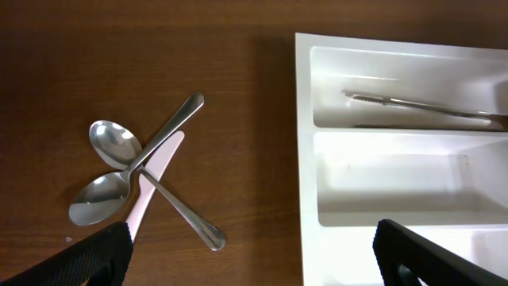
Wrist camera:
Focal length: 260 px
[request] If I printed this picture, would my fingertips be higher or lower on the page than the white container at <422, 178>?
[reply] lower
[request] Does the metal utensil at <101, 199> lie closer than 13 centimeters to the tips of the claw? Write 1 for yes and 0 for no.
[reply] 0
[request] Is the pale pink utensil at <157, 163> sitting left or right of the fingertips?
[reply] left
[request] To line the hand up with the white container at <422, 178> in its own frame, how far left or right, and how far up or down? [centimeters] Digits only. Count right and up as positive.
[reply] +21.4, -11.1
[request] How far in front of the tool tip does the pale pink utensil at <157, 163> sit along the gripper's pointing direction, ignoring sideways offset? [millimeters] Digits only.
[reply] 181
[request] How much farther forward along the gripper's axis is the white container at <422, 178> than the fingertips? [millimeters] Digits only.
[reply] 203
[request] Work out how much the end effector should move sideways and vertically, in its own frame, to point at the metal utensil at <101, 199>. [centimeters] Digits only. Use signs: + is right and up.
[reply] -15.9, -9.6
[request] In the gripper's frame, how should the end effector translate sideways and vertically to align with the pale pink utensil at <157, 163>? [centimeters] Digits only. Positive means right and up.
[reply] -11.0, -7.6
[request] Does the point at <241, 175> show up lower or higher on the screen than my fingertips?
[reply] higher
